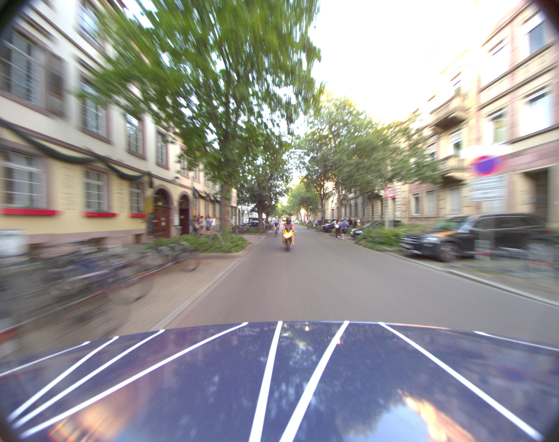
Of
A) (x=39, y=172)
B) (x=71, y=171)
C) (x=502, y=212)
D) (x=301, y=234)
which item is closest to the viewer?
(x=39, y=172)

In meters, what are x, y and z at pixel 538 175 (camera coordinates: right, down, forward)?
(12.10, -2.22, 9.20)

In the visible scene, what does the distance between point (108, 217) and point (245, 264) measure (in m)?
7.17

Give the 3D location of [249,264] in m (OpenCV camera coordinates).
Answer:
(-1.19, 1.60, 7.60)

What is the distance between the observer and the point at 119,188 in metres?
10.2

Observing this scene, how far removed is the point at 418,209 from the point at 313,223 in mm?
19558

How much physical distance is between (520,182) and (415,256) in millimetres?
7585

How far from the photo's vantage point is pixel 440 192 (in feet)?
46.4

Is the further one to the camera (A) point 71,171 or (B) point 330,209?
(B) point 330,209

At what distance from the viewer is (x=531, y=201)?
9434mm

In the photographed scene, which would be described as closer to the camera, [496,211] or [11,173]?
[11,173]

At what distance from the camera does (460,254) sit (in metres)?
6.74

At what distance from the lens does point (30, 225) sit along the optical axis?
21.7 ft

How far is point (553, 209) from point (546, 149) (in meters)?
2.60

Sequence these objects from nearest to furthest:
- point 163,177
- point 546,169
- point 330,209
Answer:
point 546,169
point 163,177
point 330,209

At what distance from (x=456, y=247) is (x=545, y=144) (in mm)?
6953

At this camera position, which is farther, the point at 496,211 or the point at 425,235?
the point at 496,211

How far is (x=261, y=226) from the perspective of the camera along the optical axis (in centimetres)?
2195

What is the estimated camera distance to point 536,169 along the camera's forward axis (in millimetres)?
8749

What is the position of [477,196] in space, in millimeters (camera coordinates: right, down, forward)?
(5390, -731, 5385)

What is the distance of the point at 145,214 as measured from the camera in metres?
11.9

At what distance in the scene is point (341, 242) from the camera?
47.2 ft

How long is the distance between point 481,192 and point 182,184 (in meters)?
17.9
